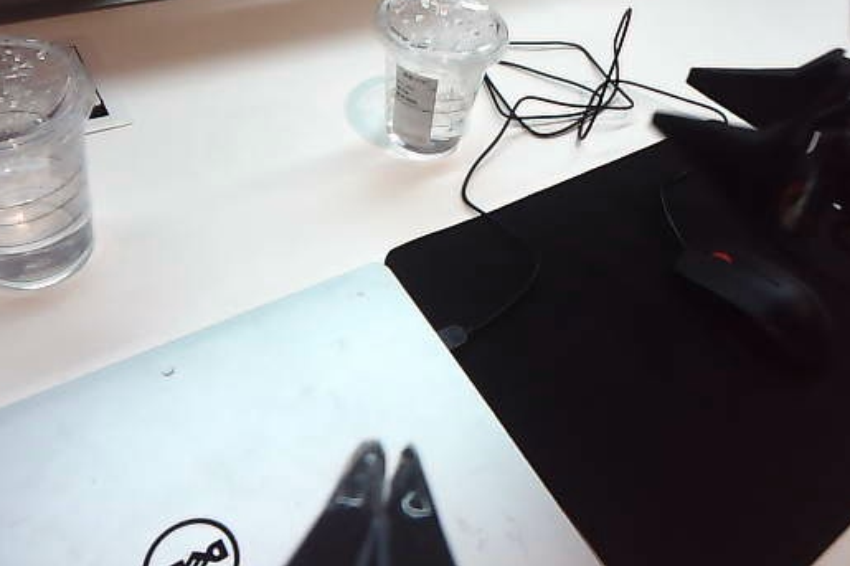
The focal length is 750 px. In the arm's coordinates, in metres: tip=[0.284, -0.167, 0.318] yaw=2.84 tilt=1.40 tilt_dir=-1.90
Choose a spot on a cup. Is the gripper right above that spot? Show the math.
Cup: at (7, 101)
Going straight down, the gripper lands: below the picture
Offset right in the picture ≈ -0.205 m
Offset up in the picture ≈ 0.265 m
Picture right, in the arm's axes = (cos(yaw), sin(yaw)) = (cos(2.84), sin(2.84)) = (-0.955, 0.297)
Picture up, in the arm's axes = (-sin(yaw), cos(yaw)) = (-0.297, -0.955)
Move = offset right × picture right + offset up × picture up = -0.205 × (-0.955, 0.297) + 0.265 × (-0.297, -0.955) = (0.117, -0.314) m
Target = tip + move = (0.284, -0.167) + (0.117, -0.314) = (0.401, -0.481) m
Distance to move = √(0.117² + (-0.314)²) = 0.335 m
Lined up (within 0.02 m)? 0.335 ≥ 0.02, so no
